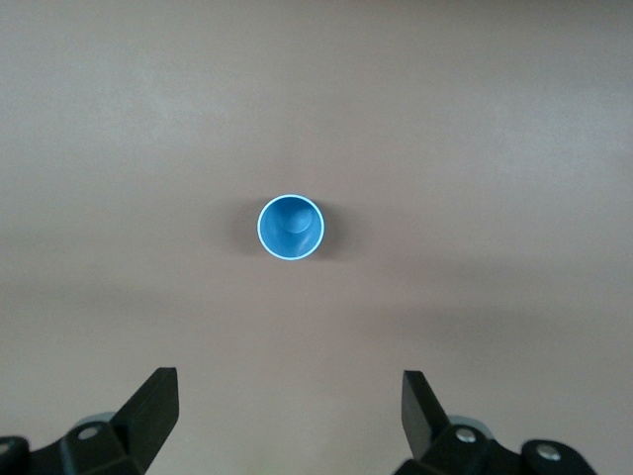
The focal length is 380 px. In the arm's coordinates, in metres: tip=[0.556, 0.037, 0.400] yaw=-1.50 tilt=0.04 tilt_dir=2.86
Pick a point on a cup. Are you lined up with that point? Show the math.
Cup: pixel (291, 225)
Where the gripper would land: (311, 250)
Gap right in the picture ~ -0.031 m
Gap up in the picture ~ 0.019 m
Picture right, in the arm's axes = (cos(yaw), sin(yaw)) = (cos(-1.50), sin(-1.50)) = (0.071, -0.997)
Picture up, in the arm's axes = (-sin(yaw), cos(yaw)) = (0.997, 0.071)
Move = gap right * picture right + gap up * picture up = -0.031 * (0.071, -0.997) + 0.019 * (0.997, 0.071) = (0.017, 0.032) m
New position = tip + move = (0.556, 0.037) + (0.017, 0.032) = (0.573, 0.069) m
Length of the move = sqrt(0.017**2 + 0.032**2) = 0.036 m
Lined up (within 0.02 m)? 0.036 >= 0.02, so no
